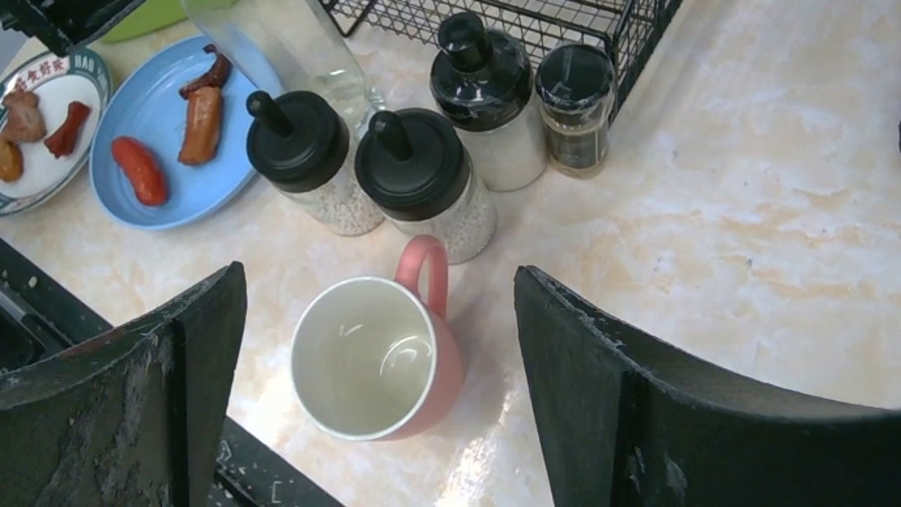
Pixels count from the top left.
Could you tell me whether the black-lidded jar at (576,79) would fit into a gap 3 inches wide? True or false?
true

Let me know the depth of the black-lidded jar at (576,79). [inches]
12.0 inches

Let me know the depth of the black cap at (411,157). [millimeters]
310 millimeters

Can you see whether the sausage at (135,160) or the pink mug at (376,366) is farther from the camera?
the sausage

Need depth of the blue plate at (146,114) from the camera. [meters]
0.550 meters

